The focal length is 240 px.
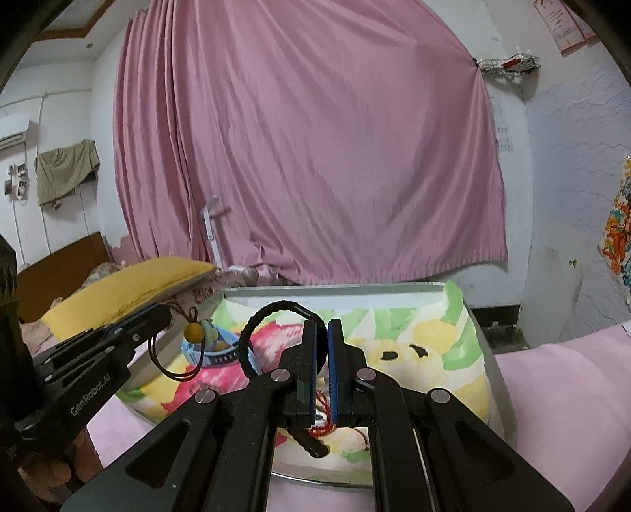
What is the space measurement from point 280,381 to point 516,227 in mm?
1273

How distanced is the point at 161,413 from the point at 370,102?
1.136 m

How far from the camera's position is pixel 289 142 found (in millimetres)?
1034

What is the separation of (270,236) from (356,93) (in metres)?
0.837

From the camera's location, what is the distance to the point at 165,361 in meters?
0.240

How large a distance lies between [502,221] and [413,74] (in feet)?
2.499

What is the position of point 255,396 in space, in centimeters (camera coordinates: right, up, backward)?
(-1.9, -4.1, -6.7)

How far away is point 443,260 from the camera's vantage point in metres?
1.018

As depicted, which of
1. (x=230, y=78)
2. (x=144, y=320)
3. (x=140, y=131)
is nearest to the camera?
(x=144, y=320)

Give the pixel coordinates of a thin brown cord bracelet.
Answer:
[185,355]

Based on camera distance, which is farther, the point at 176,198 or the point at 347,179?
the point at 176,198

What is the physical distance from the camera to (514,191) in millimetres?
813

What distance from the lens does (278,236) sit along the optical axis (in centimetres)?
124.9

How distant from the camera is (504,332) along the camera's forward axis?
104.2 cm

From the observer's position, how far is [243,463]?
0.041 m

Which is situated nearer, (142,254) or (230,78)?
(230,78)

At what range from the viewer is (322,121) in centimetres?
94.9

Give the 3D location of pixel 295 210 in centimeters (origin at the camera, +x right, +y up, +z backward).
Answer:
(-10.8, 27.3, -116.4)

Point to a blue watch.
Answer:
(221, 355)

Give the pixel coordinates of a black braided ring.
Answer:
(260, 315)
